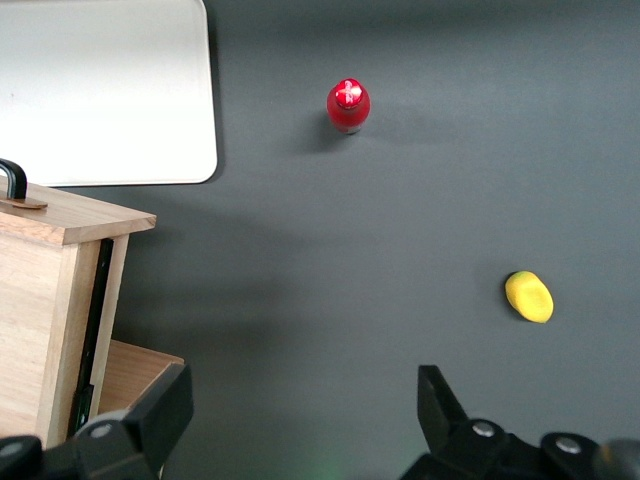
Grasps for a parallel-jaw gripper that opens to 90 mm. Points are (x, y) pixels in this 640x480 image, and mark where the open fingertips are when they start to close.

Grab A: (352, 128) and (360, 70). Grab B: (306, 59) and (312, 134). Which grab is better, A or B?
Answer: A

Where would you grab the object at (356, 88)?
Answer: [[323, 99], [376, 107]]

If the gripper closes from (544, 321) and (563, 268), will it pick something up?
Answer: No

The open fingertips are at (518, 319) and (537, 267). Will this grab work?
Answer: Yes

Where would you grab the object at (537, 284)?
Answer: [[504, 307], [546, 284]]

